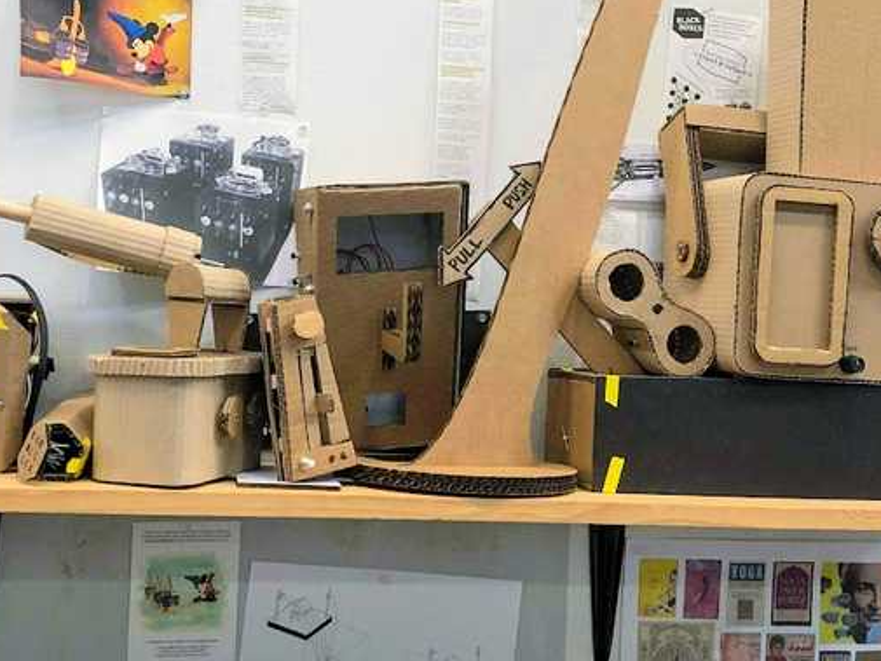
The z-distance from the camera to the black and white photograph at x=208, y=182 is 2.03m.
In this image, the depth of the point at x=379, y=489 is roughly 1.81m.
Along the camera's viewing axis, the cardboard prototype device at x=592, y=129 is 1.93m out.
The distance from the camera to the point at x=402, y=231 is 1.98m.
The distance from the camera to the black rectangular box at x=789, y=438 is 1.90m.
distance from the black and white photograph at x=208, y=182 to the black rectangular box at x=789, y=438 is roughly 0.71m
